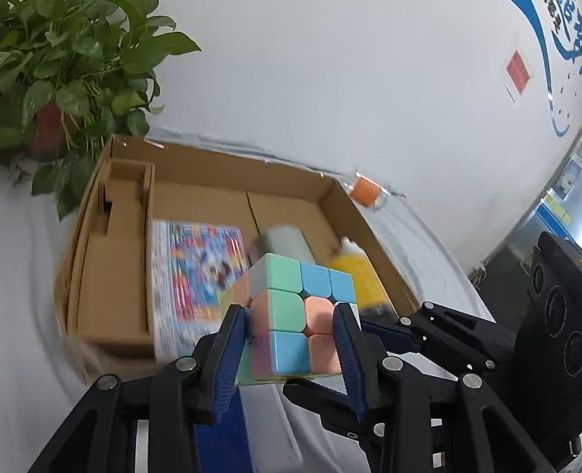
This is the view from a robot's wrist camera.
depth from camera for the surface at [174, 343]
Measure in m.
0.222 m.
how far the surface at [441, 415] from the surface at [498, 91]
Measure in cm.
123.0 cm.
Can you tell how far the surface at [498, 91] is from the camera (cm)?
74.9 cm.
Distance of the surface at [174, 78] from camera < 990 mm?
Yes.
